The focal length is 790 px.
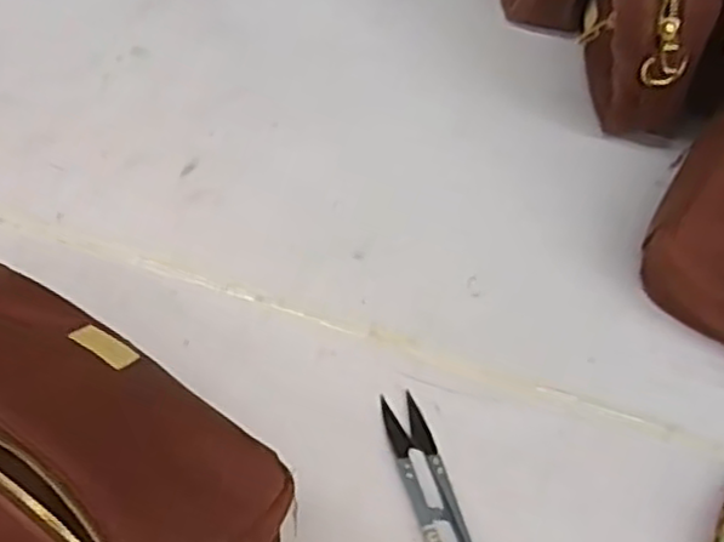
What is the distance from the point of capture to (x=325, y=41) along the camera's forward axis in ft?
1.846

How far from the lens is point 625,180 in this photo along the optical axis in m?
0.535

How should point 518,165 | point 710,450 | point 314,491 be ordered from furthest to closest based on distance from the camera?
point 518,165, point 710,450, point 314,491

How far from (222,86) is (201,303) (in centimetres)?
17.2

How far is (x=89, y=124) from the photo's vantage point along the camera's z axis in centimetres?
47.2

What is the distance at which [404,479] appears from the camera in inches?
14.98

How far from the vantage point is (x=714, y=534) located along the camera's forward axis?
40.0cm

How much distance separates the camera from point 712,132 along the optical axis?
506 mm

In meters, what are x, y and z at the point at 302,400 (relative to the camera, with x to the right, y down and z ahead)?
(-0.032, 0.066, 0.397)

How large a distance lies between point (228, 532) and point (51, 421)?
7.3cm

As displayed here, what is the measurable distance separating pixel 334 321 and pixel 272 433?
7.5 centimetres

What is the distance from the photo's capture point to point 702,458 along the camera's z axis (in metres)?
0.429

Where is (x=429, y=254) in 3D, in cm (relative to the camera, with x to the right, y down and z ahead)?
(3.5, -0.8, 47.1)

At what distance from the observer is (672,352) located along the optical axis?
0.472 meters

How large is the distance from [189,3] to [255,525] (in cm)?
40.8

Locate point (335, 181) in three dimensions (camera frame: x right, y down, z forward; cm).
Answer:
(-1.9, -5.3, 48.9)

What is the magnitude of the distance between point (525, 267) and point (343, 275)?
10.8 cm

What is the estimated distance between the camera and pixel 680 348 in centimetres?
47.4

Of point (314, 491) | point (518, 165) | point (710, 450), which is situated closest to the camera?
point (314, 491)

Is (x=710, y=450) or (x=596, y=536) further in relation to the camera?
(x=710, y=450)

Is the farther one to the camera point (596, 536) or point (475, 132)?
point (475, 132)

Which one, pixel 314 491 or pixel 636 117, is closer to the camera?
pixel 314 491

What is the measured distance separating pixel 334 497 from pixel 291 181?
197mm
